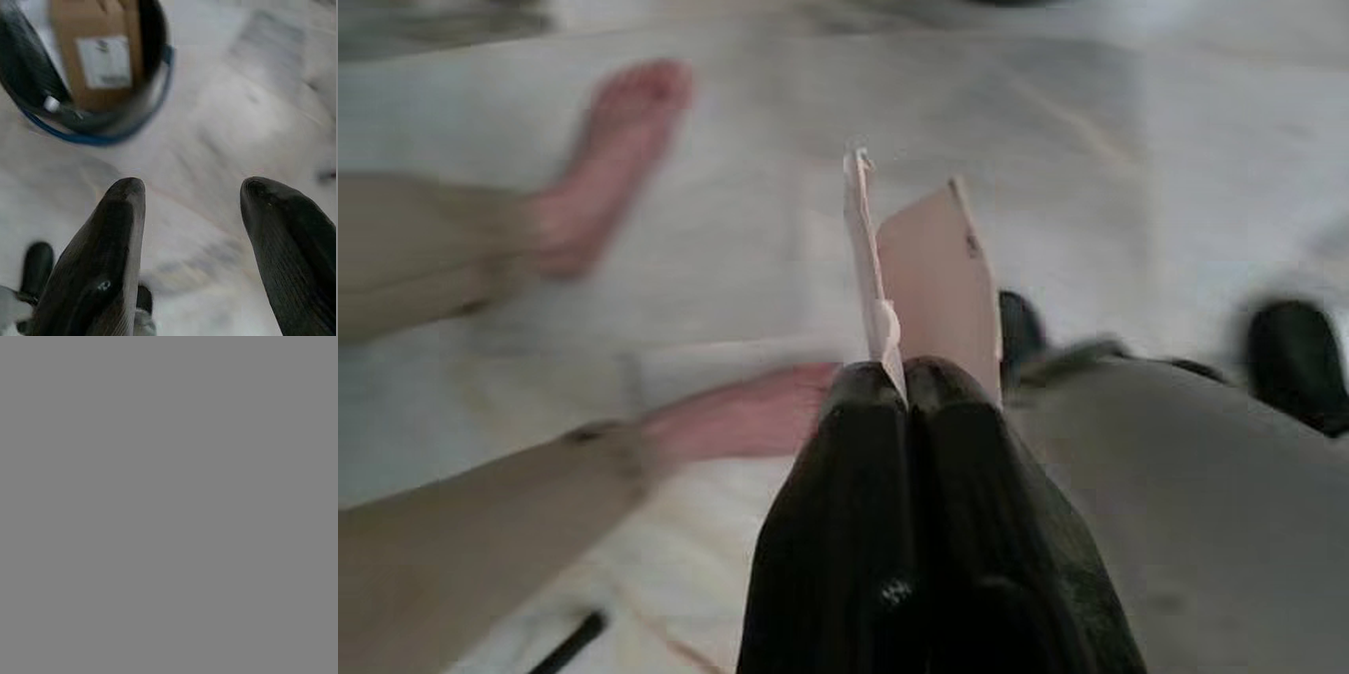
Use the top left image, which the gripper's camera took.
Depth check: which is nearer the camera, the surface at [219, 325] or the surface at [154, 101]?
The surface at [154, 101].

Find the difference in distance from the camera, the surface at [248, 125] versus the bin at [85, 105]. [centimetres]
13.9 cm.

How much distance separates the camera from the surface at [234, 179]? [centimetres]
67.8 cm.

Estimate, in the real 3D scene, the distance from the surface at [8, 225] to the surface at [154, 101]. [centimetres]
44.8 cm.

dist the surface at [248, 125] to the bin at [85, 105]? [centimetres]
39.0 cm.

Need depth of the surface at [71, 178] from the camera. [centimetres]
66.2 cm.

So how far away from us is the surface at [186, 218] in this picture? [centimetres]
65.8 cm.

